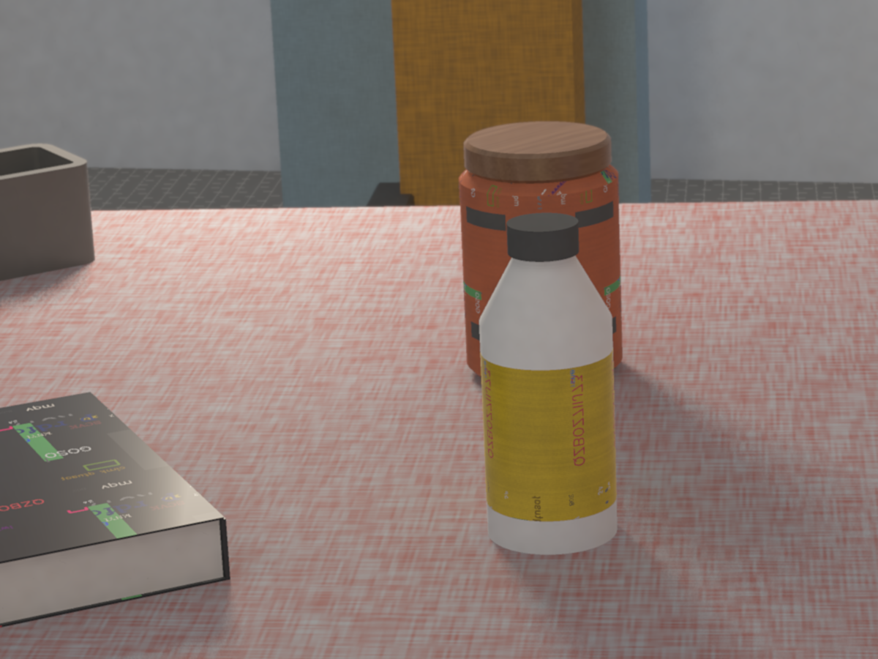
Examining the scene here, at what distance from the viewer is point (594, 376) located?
3.593ft

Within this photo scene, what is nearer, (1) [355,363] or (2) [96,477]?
(2) [96,477]

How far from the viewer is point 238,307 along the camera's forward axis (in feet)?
4.852

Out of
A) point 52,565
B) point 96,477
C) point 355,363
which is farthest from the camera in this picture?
point 355,363

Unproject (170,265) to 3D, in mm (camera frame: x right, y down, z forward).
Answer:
(-160, -38, 1568)

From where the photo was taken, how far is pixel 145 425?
1292mm

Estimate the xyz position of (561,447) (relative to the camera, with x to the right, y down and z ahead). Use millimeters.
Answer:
(51, 49, 1097)

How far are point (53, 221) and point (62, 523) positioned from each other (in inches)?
19.47

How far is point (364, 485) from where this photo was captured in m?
1.199

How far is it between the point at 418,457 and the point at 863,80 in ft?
11.264

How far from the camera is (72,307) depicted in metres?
1.493

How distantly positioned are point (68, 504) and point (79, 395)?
0.475 feet

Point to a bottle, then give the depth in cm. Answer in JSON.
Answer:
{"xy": [548, 396], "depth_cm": 109.0}

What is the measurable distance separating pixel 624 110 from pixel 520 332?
279.0 cm

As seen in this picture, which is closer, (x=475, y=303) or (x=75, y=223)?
(x=475, y=303)

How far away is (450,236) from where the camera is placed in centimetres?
160.2

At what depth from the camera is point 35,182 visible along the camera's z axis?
154.8cm

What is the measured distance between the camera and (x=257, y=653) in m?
1.028
